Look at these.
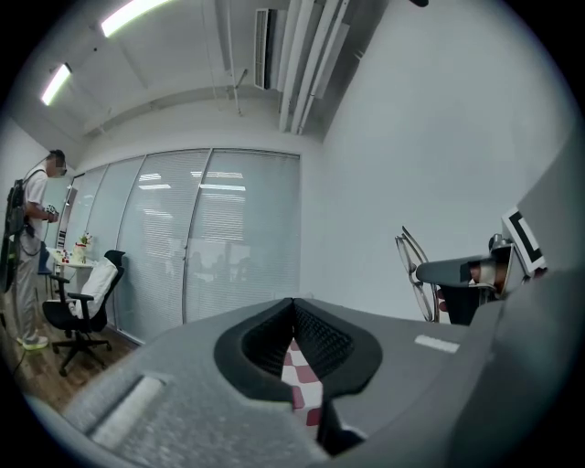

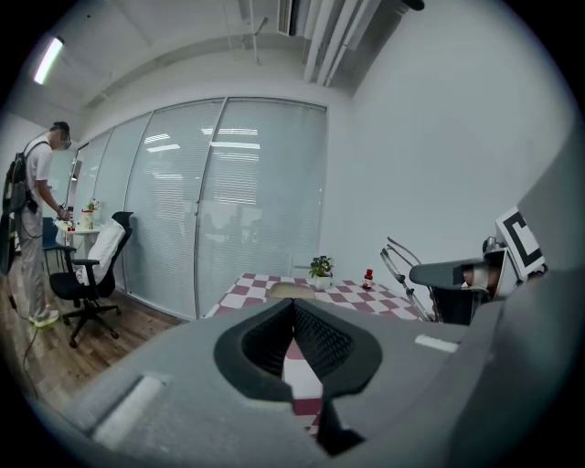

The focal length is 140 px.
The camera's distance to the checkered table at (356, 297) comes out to 0.54 m.
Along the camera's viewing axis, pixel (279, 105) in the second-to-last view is 1.64 m out.
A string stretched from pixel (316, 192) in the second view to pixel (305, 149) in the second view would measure 0.42 m.
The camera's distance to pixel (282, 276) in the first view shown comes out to 1.23 m.
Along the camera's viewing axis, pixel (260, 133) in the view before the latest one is 1.52 m out.
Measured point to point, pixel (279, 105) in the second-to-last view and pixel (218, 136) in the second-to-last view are 1.05 m apart.
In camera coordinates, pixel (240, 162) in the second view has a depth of 1.10 m.
